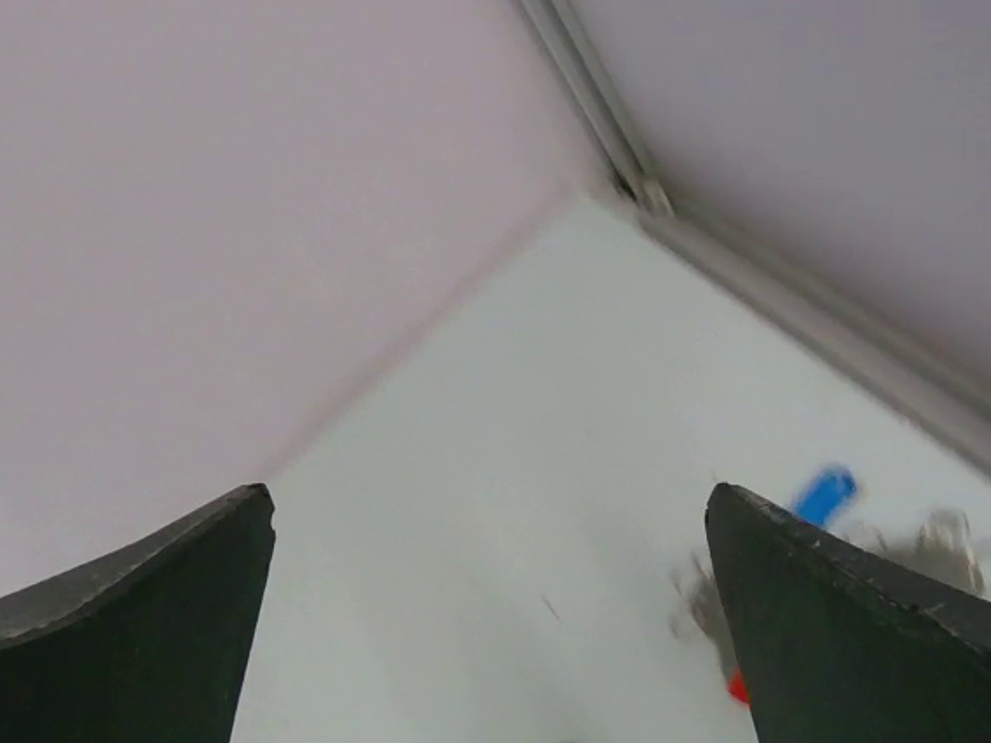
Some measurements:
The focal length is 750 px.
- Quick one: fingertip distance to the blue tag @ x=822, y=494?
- 37.2 cm
